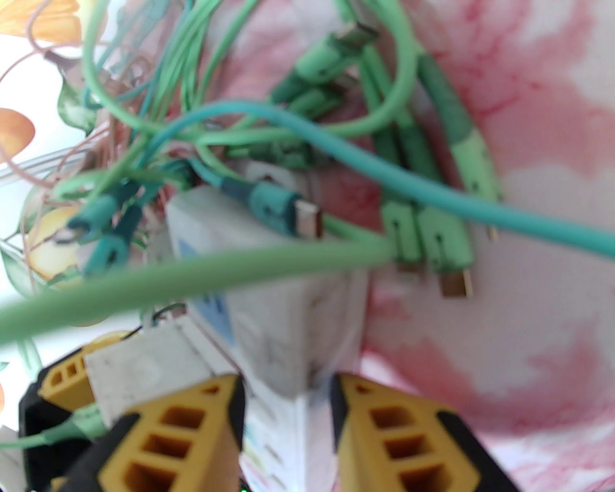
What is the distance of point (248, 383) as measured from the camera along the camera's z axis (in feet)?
0.351

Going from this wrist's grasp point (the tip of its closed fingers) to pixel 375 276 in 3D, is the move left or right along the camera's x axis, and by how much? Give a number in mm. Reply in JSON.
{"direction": "right", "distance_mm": 22}

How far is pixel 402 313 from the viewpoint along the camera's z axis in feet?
0.273

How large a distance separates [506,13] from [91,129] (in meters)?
0.710

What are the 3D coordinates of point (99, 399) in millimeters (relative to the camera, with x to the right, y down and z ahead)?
(-71, 62, 91)

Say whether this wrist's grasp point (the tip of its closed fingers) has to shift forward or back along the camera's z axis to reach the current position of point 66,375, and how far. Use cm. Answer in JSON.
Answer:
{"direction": "forward", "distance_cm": 2.9}

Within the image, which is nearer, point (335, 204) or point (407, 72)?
point (407, 72)

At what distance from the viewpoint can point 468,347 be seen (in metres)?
0.068

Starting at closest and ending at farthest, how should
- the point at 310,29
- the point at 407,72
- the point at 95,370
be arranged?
the point at 407,72
the point at 310,29
the point at 95,370

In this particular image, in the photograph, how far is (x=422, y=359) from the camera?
81 mm

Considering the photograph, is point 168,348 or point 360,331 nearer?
point 360,331

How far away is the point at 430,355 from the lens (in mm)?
78

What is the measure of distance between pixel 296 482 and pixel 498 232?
14.1 centimetres

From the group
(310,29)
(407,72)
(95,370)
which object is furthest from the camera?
(95,370)

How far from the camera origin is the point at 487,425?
0.065 metres

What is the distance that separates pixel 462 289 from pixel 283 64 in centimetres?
8.0

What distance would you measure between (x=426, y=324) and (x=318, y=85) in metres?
0.068

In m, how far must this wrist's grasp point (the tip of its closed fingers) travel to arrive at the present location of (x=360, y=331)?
0.028

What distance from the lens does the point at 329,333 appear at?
0.268 ft

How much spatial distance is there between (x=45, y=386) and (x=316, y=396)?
0.142m

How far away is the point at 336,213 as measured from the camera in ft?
0.302

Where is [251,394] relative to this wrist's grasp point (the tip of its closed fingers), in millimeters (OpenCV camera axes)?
(-16, 12, 21)

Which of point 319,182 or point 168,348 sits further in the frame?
point 168,348

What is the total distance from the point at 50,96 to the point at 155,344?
469 mm

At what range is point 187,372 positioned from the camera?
0.349ft

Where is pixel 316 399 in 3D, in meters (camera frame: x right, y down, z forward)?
(0.009, 0.051, 0.089)

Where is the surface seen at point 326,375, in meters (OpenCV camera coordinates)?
(0.012, 0.042, 0.088)
